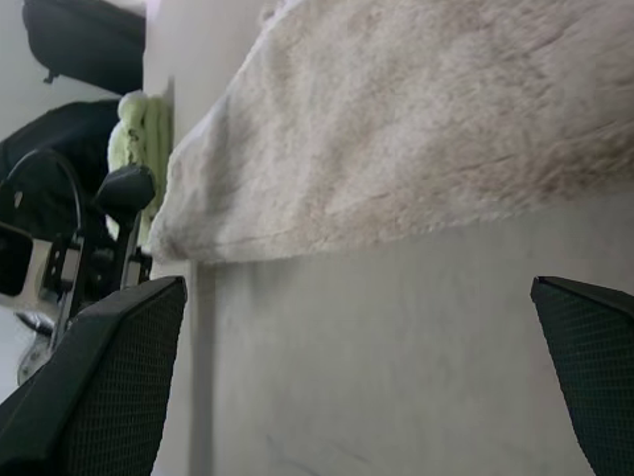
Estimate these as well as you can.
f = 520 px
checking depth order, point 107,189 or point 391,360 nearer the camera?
Point 391,360.
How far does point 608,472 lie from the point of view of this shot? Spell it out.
Eight centimetres.
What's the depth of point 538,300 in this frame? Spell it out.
Ten centimetres.
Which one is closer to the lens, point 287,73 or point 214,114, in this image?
Point 287,73.
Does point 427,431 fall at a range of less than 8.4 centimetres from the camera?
No.
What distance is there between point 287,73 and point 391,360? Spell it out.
Thirteen centimetres.
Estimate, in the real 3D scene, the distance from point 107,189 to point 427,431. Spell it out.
Twenty-four centimetres.
